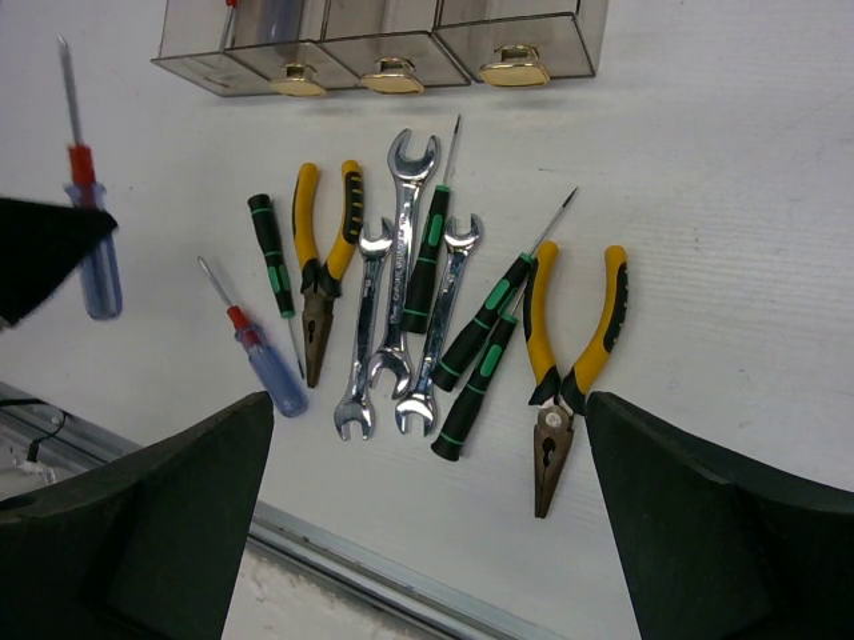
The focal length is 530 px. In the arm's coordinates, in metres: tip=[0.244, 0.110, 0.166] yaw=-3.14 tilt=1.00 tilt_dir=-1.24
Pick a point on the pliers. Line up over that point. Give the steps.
Pliers: pixel (562, 399)
Where the gripper would land: (564, 385)
Gap right in the picture: about -0.002 m
Gap up in the picture: about -0.008 m
Picture right, in the arm's axes = (cos(yaw), sin(yaw)) = (cos(-3.14), sin(-3.14)) = (-1.000, -0.002)
Picture up, in the arm's axes = (-sin(yaw), cos(yaw)) = (0.002, -1.000)
Move = gap right * picture right + gap up * picture up = -0.002 * (-1.000, -0.002) + (-0.008) * (0.002, -1.000) = (0.002, 0.008) m
New position = tip + move = (0.244, 0.110) + (0.002, 0.008) = (0.246, 0.118) m
Distance to move = sqrt(0.002^2 + 0.008^2) = 0.008 m
Lined up before the move (within 0.02 m)? 0.008 < 0.02, so yes
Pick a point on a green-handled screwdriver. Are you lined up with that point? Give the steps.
Green-handled screwdriver: pixel (264, 223)
Where the gripper would land: (564, 385)
Gap right in the picture: about -0.223 m
Gap up in the picture: about 0.121 m
Picture right, in the arm's axes = (cos(yaw), sin(yaw)) = (cos(-3.14), sin(-3.14)) = (-1.000, -0.002)
Picture up, in the arm's axes = (-sin(yaw), cos(yaw)) = (0.002, -1.000)
Move = gap right * picture right + gap up * picture up = -0.223 * (-1.000, -0.002) + 0.121 * (0.002, -1.000) = (0.223, -0.121) m
New position = tip + move = (0.244, 0.110) + (0.223, -0.121) = (0.467, -0.011) m
Distance to move = sqrt(0.223^2 + (-0.121)^2) = 0.254 m
Lined up (within 0.02 m)? 0.254 >= 0.02, so no
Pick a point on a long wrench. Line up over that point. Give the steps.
Long wrench: pixel (410, 174)
Where the gripper would land: (564, 385)
Gap right in the picture: about -0.102 m
Gap up in the picture: about 0.142 m
Picture right, in the arm's axes = (cos(yaw), sin(yaw)) = (cos(-3.14), sin(-3.14)) = (-1.000, -0.002)
Picture up, in the arm's axes = (-sin(yaw), cos(yaw)) = (0.002, -1.000)
Move = gap right * picture right + gap up * picture up = -0.102 * (-1.000, -0.002) + 0.142 * (0.002, -1.000) = (0.102, -0.142) m
New position = tip + move = (0.244, 0.110) + (0.102, -0.142) = (0.346, -0.032) m
Distance to move = sqrt(0.102^2 + (-0.142)^2) = 0.175 m
Lined up before the move (within 0.02 m)? 0.175 >= 0.02, so no
